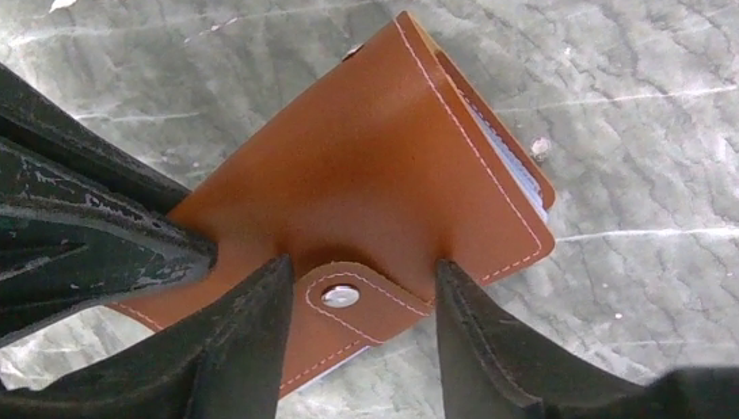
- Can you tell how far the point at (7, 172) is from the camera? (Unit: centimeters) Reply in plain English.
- The point at (7, 172) lies at roughly 9.6 centimeters from the camera.
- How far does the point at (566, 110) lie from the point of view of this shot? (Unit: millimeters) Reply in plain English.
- In this image, the depth of the point at (566, 110) is roughly 167 millimeters.
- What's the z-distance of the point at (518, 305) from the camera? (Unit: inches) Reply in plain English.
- Measured from the camera, the point at (518, 305) is 7.2 inches away.
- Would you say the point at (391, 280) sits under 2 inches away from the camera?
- No.
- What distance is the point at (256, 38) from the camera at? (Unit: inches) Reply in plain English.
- The camera sees the point at (256, 38) at a depth of 7.2 inches.
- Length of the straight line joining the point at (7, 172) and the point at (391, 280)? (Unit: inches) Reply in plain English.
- Going straight from the point at (7, 172) to the point at (391, 280) covers 3.4 inches.
